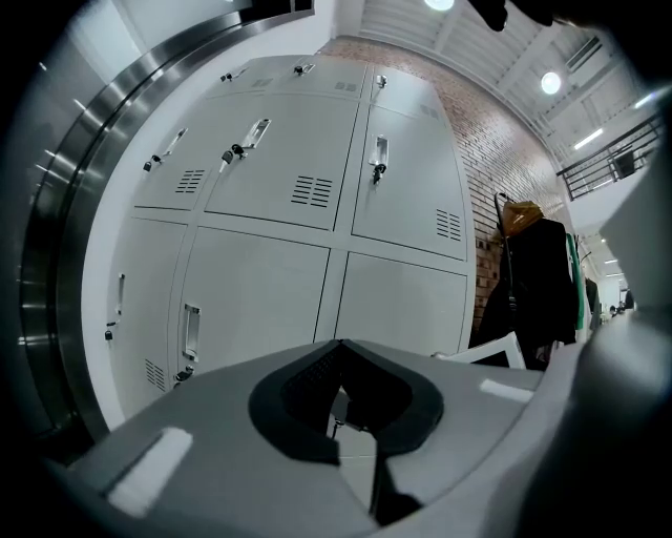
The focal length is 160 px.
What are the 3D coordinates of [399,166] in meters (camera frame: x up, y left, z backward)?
(0.220, -0.136, -0.299)

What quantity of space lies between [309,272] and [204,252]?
19.8 centimetres

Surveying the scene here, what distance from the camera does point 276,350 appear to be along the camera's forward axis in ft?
0.75

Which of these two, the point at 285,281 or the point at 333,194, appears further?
the point at 333,194

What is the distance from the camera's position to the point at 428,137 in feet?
1.08

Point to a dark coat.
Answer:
(530, 278)

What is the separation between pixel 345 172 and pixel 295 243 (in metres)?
0.17

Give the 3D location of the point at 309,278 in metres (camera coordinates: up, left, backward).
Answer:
(-0.019, 0.044, -0.249)

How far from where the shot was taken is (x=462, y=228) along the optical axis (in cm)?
29.4

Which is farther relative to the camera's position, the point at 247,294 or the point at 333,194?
the point at 333,194

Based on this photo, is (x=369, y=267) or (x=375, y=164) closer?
(x=369, y=267)

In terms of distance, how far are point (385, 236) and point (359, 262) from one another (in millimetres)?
68

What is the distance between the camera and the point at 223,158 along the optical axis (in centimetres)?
22.6

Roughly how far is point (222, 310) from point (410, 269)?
33.3cm

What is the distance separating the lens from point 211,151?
0.26m

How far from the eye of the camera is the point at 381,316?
0.25 metres

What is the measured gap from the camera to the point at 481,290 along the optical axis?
74.2cm

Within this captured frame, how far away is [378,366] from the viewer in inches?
2.76
